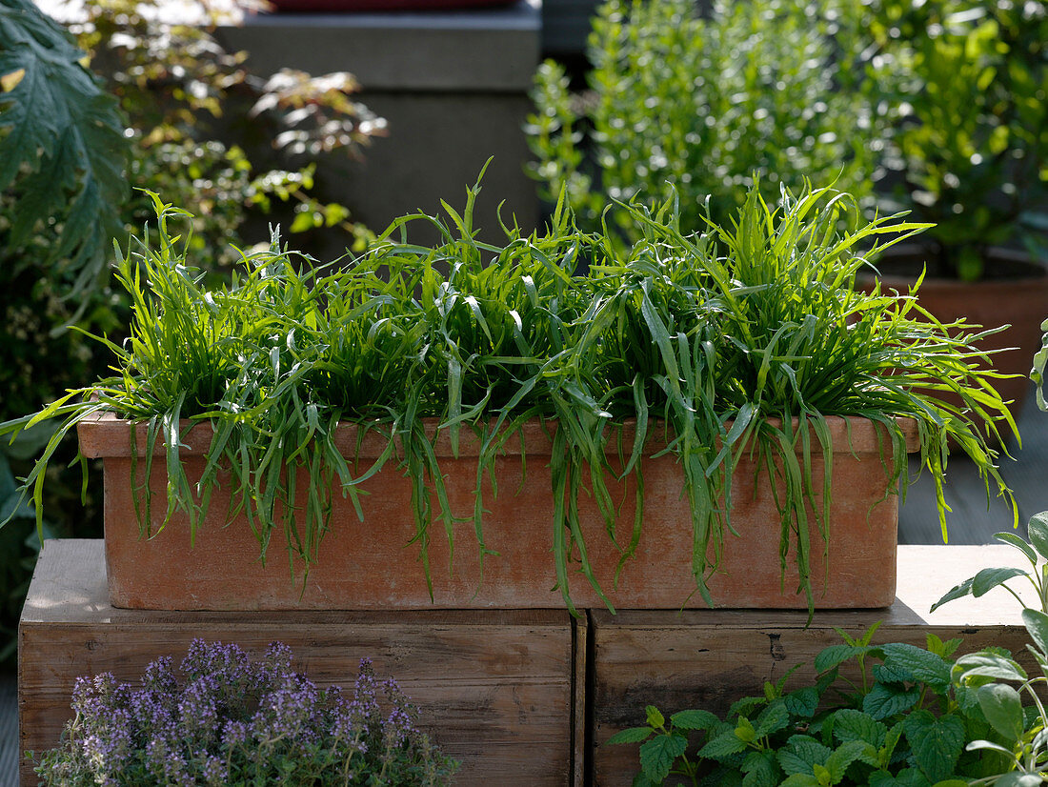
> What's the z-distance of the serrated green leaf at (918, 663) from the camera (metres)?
1.049 m
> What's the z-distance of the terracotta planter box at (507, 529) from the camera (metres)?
1.130 m
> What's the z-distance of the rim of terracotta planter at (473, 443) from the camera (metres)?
1.096 m
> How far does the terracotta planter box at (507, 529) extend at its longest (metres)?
0.571 m
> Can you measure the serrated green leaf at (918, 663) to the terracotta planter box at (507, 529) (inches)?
11.9 in
